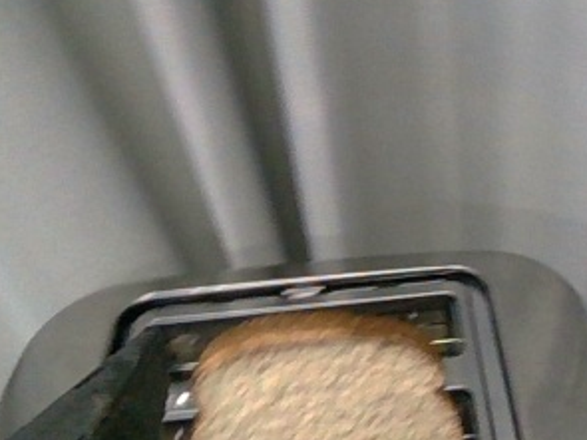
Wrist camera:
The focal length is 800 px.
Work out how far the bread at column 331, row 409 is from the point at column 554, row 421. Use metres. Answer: About 0.087 metres
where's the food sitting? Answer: on the rack in the dark tray
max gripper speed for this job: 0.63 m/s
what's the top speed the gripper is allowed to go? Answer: 0.63 m/s
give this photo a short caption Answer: a slice of bread on a rack by a grey curtain
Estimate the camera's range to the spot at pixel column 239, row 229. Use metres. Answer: About 0.439 metres
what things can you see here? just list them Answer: slice of bread, dark tray with a rack, grey curtain, black gripper finger
